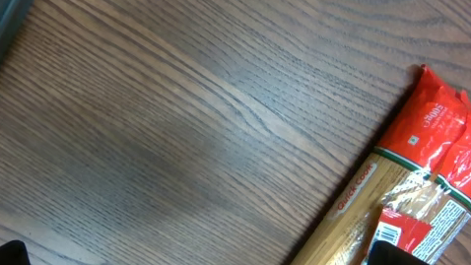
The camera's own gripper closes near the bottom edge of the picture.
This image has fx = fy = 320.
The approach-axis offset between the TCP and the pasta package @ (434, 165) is 111 mm.
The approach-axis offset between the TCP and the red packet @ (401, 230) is 91 mm.
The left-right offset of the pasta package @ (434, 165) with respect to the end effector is 159 mm right.
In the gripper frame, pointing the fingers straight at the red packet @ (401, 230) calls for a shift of 136 mm right and 68 mm down.
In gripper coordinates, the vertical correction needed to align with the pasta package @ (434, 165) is 31 mm down.
